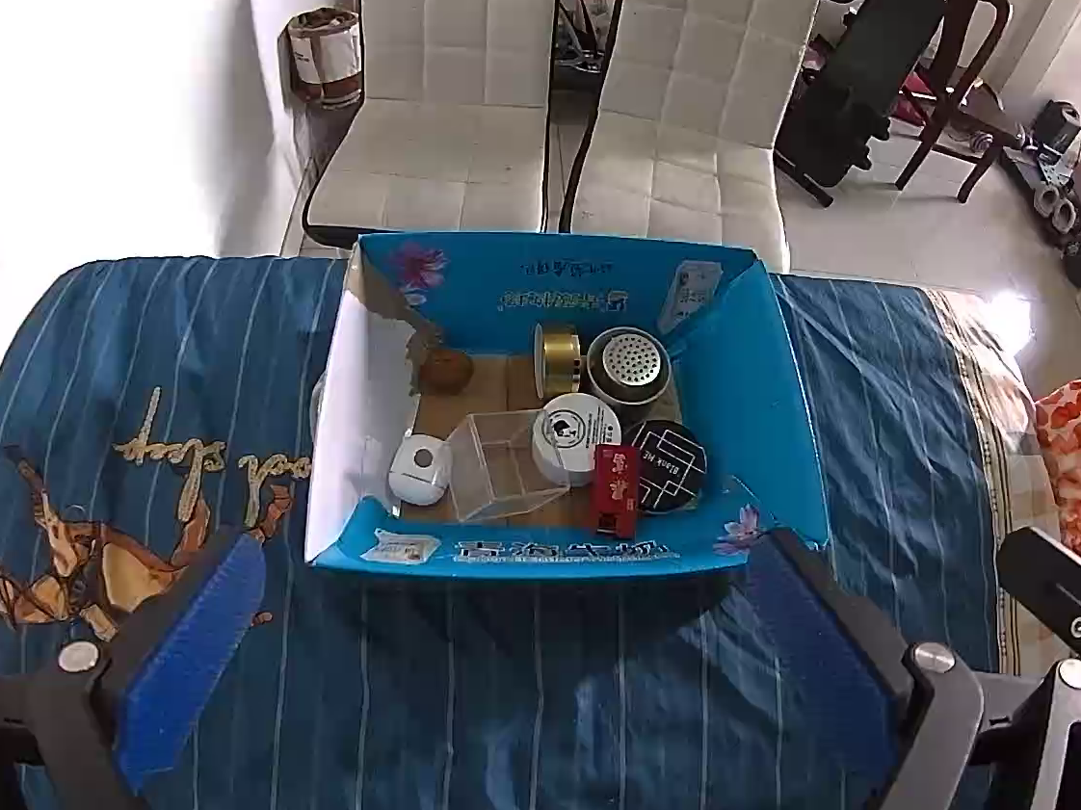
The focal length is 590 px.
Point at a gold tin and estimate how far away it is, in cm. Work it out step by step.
Position in the image: (558, 355)
Edge pixels: (557, 326), (557, 396)
Size in the image = 396 - 326 = 70 px
Physical size ≈ 5.5 cm
Depth = focal length · physical size / size in the image = 590 · 5.5 / 70 = 46.4 cm
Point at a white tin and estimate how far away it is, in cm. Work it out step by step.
Position in the image: (577, 437)
Edge pixels: (542, 474), (598, 400)
Size in the image = √((598 - 542)² + (474 - 400)²) = 93 px
Physical size ≈ 7.3 cm
Depth = focal length · physical size / size in the image = 590 · 7.3 / 93 = 46.3 cm
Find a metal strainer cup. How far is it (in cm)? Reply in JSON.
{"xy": [630, 363], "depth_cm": 46.3}
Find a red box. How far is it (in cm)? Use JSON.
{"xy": [619, 485], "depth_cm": 43.0}
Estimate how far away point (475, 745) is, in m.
0.372
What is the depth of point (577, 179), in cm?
106.9
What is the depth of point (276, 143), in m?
1.281
